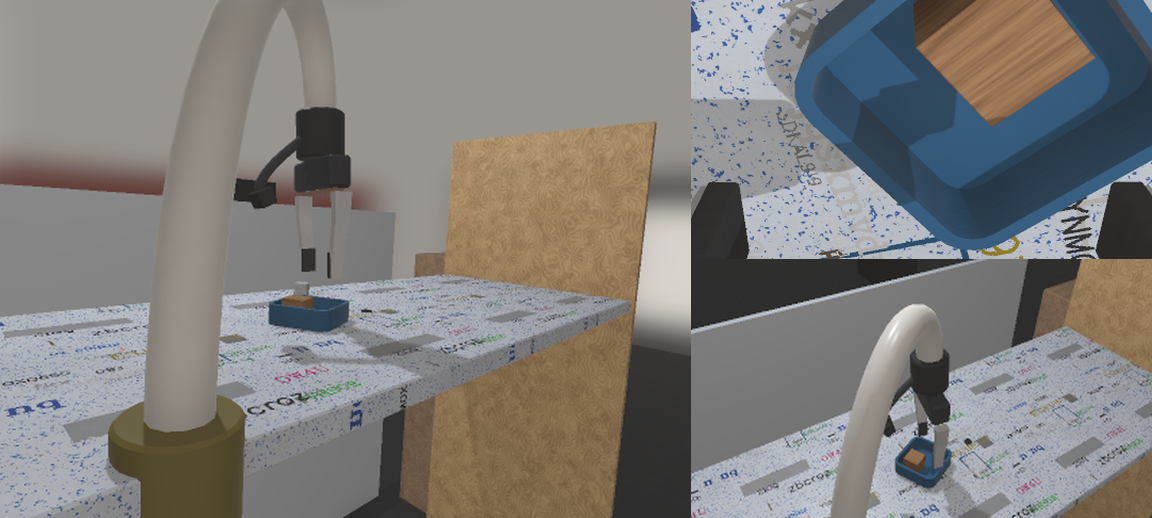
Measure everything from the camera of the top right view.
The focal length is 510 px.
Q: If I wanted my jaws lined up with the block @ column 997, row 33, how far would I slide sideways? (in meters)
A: 0.022 right
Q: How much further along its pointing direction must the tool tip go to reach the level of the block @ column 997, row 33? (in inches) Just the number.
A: 1.5
